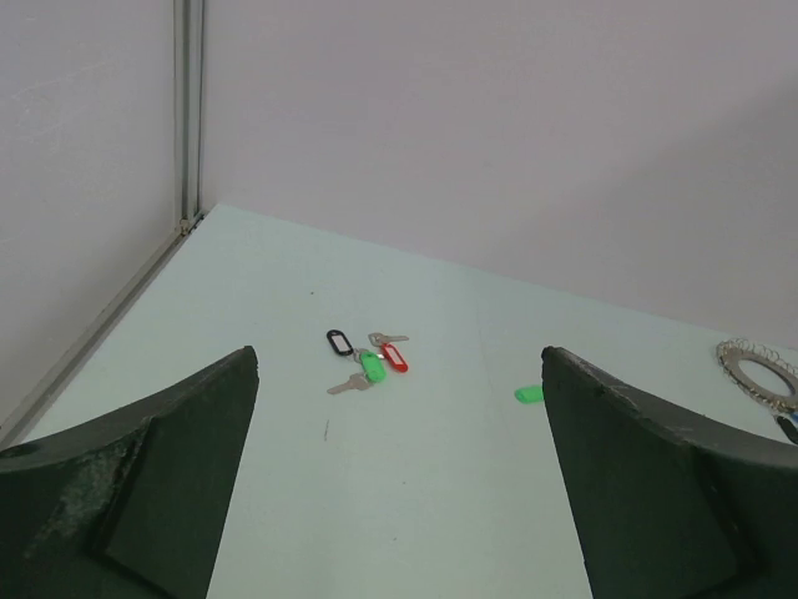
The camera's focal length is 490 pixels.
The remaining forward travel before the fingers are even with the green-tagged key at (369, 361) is 230 millimeters.
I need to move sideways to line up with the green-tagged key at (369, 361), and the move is 37 millimeters left.
